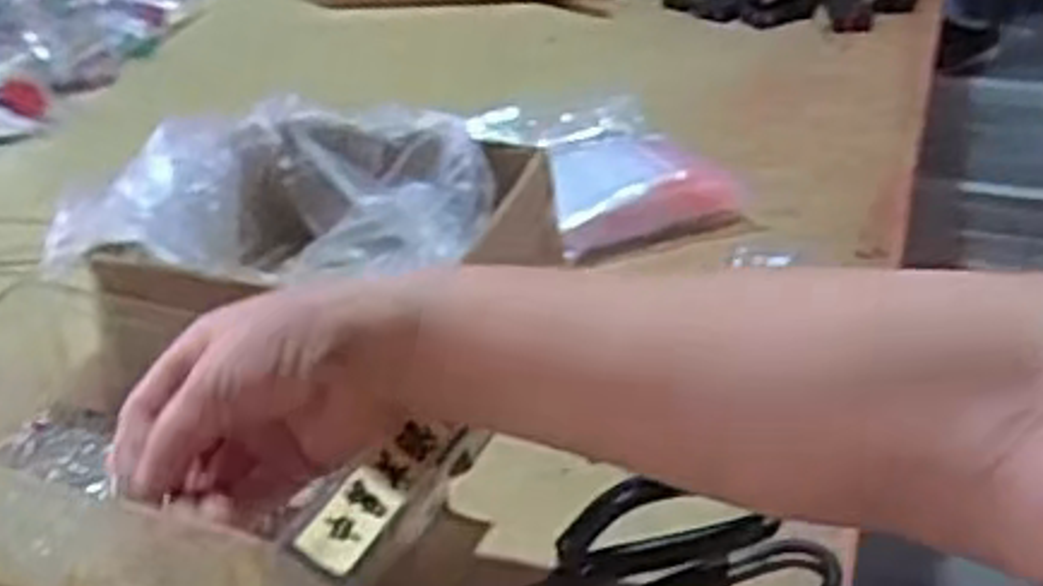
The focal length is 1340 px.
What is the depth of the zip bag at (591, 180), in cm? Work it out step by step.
Opposite edges: (466, 121), (740, 216)
True size ~ 17.8 cm
Size in pixels = sqrt((740 - 466)**2 + (216 - 121)**2) = 290 px
Distance = focal length * true size / size in pixels = 1340 * 17.8 / 290 = 82.2 cm
